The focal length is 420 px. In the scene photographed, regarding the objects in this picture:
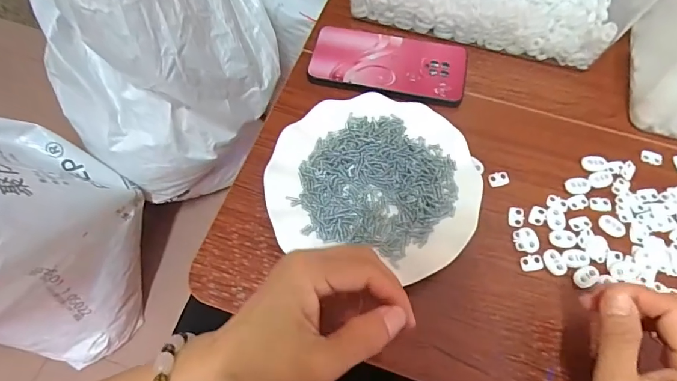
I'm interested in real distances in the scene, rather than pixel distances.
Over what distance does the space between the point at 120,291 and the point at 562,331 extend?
0.712 m

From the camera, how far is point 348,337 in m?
0.229

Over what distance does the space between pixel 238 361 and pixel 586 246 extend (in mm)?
304

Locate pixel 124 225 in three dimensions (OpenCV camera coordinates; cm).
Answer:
(-37.5, 6.2, 72.9)

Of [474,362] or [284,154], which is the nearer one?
[474,362]

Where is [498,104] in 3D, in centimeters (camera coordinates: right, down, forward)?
(16.8, -9.0, 43.5)

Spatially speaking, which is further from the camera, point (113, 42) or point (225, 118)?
point (225, 118)

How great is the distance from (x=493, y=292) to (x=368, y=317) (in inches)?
6.42

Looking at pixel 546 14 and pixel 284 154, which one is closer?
pixel 284 154

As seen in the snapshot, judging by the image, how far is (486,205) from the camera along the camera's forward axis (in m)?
0.383

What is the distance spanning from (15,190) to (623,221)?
0.695 m

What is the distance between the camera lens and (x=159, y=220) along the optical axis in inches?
33.53

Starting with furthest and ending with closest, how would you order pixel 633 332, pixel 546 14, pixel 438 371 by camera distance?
pixel 546 14
pixel 438 371
pixel 633 332

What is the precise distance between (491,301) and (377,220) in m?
0.117

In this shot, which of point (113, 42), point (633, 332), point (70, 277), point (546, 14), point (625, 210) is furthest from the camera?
point (70, 277)

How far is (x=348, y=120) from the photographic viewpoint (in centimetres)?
40.7

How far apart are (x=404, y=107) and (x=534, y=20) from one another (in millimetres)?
177

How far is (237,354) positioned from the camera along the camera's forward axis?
0.232 m

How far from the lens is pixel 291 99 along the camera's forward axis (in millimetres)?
438

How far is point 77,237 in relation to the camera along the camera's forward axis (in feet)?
2.136

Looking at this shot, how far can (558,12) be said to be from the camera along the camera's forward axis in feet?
1.477

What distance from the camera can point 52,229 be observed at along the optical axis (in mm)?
597

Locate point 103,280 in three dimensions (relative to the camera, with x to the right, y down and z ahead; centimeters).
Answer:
(-40.8, 15.6, 72.0)
